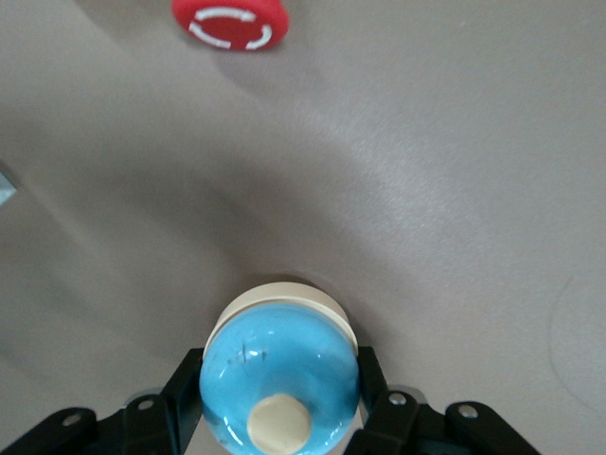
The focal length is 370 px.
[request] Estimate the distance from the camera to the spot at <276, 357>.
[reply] About 4.7 in
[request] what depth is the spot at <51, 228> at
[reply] About 5.9 in
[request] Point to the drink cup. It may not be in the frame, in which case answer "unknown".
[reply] unknown
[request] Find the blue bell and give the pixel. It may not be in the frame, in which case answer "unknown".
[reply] <280, 374>
